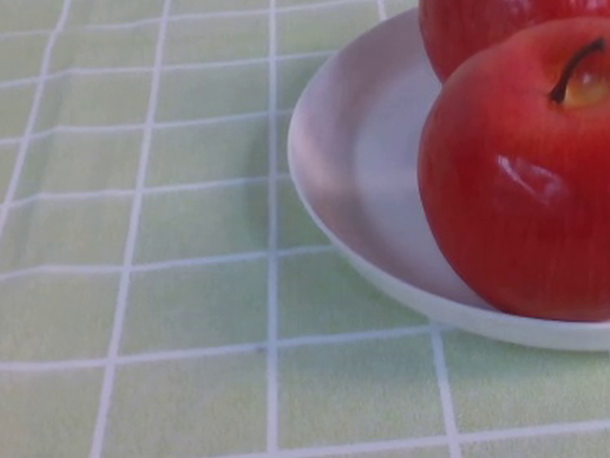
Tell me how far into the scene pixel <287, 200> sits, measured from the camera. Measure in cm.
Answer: 33.5 centimetres.
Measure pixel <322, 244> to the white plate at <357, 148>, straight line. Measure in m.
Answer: 0.047 metres.
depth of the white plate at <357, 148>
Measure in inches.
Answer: 13.6 inches.
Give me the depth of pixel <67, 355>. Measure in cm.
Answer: 29.4 centimetres.
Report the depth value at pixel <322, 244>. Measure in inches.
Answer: 12.4 inches.
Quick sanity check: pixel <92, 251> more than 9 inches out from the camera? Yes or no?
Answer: Yes.
